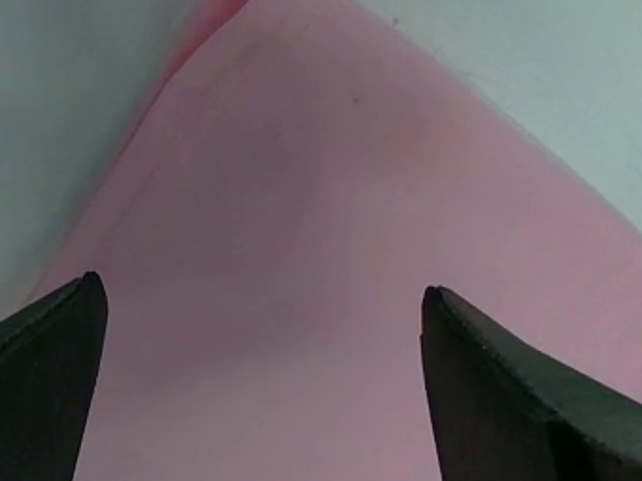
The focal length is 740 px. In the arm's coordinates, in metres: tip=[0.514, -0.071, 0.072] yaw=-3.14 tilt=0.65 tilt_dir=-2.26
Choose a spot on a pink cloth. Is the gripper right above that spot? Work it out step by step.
Pink cloth: at (306, 174)
Where the gripper would land: (180, 209)
Offset right in the image ~ 0.036 m
Offset up in the image ~ 0.005 m
Image right, in the arm's axes = (cos(yaw), sin(yaw)) = (cos(-3.14), sin(-3.14)) = (-1.000, -0.002)
Image up, in the arm's axes = (-sin(yaw), cos(yaw)) = (0.002, -1.000)
Move = offset right * image right + offset up * image up = 0.036 * (-1.000, -0.002) + 0.005 * (0.002, -1.000) = (-0.036, -0.005) m
New position = tip + move = (0.514, -0.071) + (-0.036, -0.005) = (0.478, -0.076) m
Length of the move = sqrt((-0.036)**2 + (-0.005)**2) = 0.036 m
Lined up (within 0.02 m)? 0.036 >= 0.02, so no
